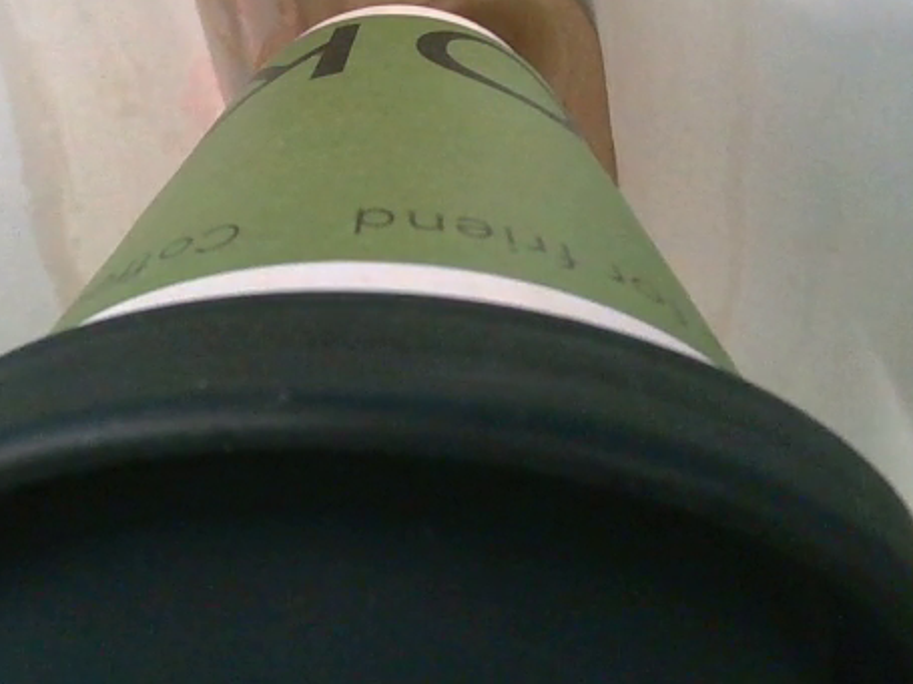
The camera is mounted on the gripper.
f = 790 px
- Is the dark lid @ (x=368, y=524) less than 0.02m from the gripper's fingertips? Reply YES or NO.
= NO
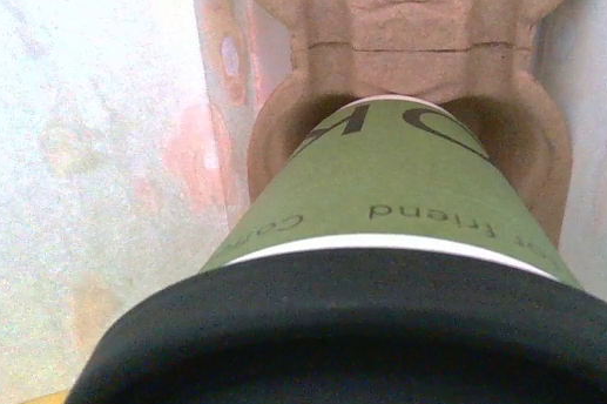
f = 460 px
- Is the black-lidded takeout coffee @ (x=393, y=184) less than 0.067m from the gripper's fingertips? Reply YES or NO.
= YES
